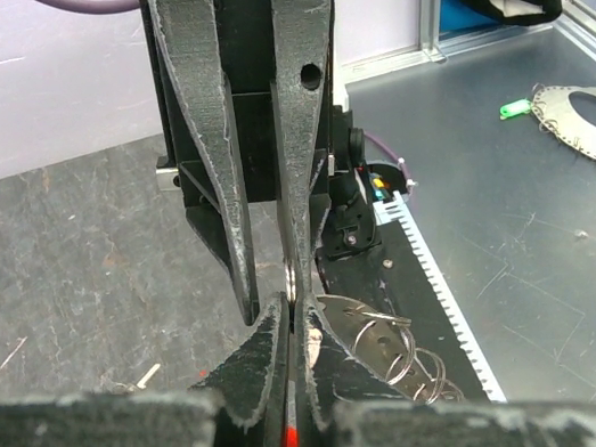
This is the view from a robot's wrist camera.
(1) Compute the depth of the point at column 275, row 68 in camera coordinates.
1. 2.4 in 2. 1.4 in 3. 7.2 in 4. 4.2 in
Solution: 3
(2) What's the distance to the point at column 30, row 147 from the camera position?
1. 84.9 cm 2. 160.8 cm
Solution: 1
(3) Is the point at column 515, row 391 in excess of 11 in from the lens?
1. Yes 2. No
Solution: 1
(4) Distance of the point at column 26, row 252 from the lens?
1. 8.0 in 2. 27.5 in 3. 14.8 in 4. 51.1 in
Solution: 2
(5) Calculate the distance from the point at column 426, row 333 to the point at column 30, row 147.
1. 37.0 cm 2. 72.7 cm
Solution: 2
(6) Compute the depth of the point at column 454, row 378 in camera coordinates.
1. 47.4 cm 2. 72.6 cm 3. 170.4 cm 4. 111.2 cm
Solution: 1
